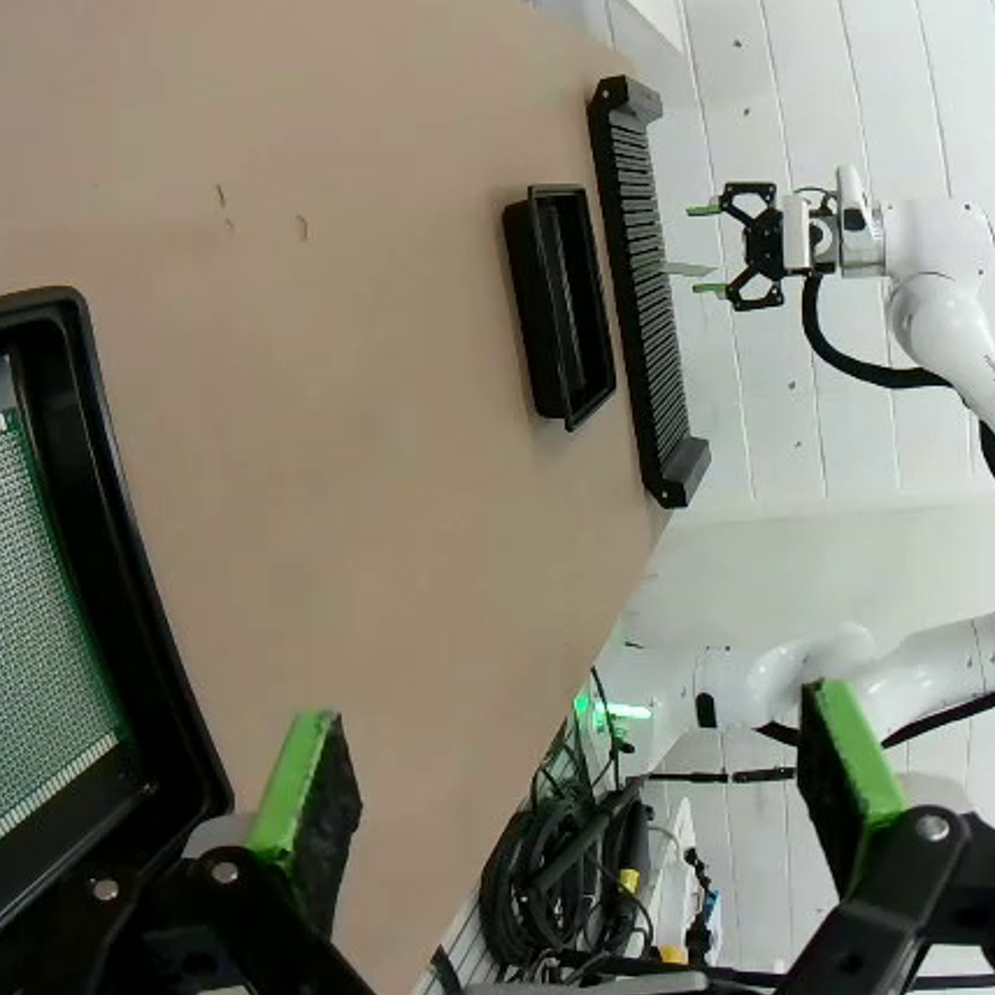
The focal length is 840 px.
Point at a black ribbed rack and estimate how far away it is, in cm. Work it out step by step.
Location: (626, 105)
Endpoints: (620, 78), (678, 504)
Size in pixels = √((678 − 620)² + (504 − 78)²) = 430 px
Real size ≈ 47.5 cm
Depth = focal length × real size ÷ size in pixels = 840 × 47.5 ÷ 430 = 92.8 cm
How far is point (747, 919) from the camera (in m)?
2.554
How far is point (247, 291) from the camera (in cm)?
33.8
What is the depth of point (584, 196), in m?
0.702
